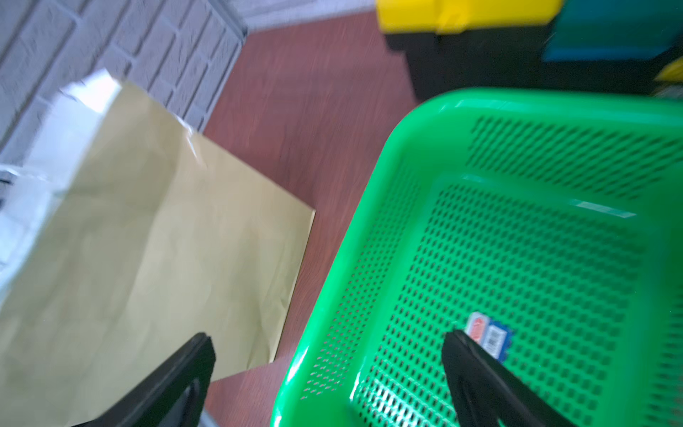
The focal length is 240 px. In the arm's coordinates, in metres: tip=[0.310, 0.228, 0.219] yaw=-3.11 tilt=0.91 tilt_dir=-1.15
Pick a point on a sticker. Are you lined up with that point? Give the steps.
Sticker: pixel (487, 332)
Going straight down, the gripper lands at: (413, 321)
Error right in the image ≈ 0.069 m
Error up in the image ≈ -0.007 m
Image right, in the arm's axes = (cos(yaw), sin(yaw)) = (cos(-3.11), sin(-3.11)) = (-1.000, -0.032)
Image up, in the arm's axes = (-sin(yaw), cos(yaw)) = (0.032, -1.000)
Move = error right × image right + error up × image up = 0.069 × (-1.000, -0.032) + (-0.007) × (0.032, -1.000) = (-0.069, 0.005) m
Goal = tip + move = (0.310, 0.228) + (-0.069, 0.005) = (0.241, 0.233) m
Distance to move = √((-0.069)² + 0.005²) = 0.069 m
Lined up (within 0.02 m)? 0.069 ≥ 0.02, so no
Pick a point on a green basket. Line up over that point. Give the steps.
Green basket: pixel (518, 218)
Going straight down, the gripper lands at: (413, 321)
Error right in the image ≈ 0.115 m
Error up in the image ≈ 0.094 m
Image right, in the arm's axes = (cos(yaw), sin(yaw)) = (cos(-3.11), sin(-3.11)) = (-1.000, -0.032)
Image up, in the arm's axes = (-sin(yaw), cos(yaw)) = (0.032, -1.000)
Move = error right × image right + error up × image up = 0.115 × (-1.000, -0.032) + 0.094 × (0.032, -1.000) = (-0.112, -0.098) m
Goal = tip + move = (0.310, 0.228) + (-0.112, -0.098) = (0.198, 0.130) m
Distance to move = √((-0.112)² + (-0.098)²) = 0.149 m
Already lined up (within 0.02 m)? 0.149 ≥ 0.02, so no
